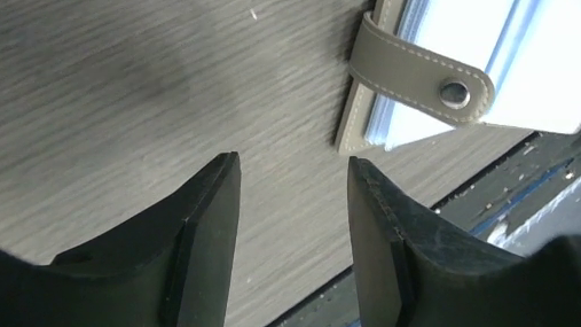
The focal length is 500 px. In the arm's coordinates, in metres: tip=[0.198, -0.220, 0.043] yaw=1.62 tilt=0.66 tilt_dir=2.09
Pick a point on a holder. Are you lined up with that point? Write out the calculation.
Holder: pixel (525, 21)
Spot straight below the gripper: (240, 115)
Gap right in the picture ≈ 0.136 m
Gap up in the picture ≈ 0.006 m
Picture right, in the arm's axes = (cos(yaw), sin(yaw)) = (cos(1.62), sin(1.62)) = (-0.049, 0.999)
Picture up, in the arm's axes = (-sin(yaw), cos(yaw)) = (-0.999, -0.049)
Move = gap right · picture right + gap up · picture up = 0.136 · (-0.049, 0.999) + 0.006 · (-0.999, -0.049) = (-0.013, 0.136) m
Target = tip + move = (0.198, -0.220) + (-0.013, 0.136) = (0.185, -0.084) m
Distance to move = √((-0.013)² + 0.136²) = 0.137 m
Lined up (within 0.02 m)? 0.137 ≥ 0.02, so no
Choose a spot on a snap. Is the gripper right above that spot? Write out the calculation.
Snap: pixel (455, 95)
Spot straight below the gripper: (240, 115)
Gap right in the picture ≈ 0.055 m
Gap up in the picture ≈ 0.011 m
Picture right, in the arm's axes = (cos(yaw), sin(yaw)) = (cos(1.62), sin(1.62)) = (-0.049, 0.999)
Picture up, in the arm's axes = (-sin(yaw), cos(yaw)) = (-0.999, -0.049)
Move = gap right · picture right + gap up · picture up = 0.055 · (-0.049, 0.999) + 0.011 · (-0.999, -0.049) = (-0.014, 0.054) m
Target = tip + move = (0.198, -0.220) + (-0.014, 0.054) = (0.184, -0.166) m
Distance to move = √((-0.014)² + 0.054²) = 0.056 m
Lined up (within 0.02 m)? 0.056 ≥ 0.02, so no
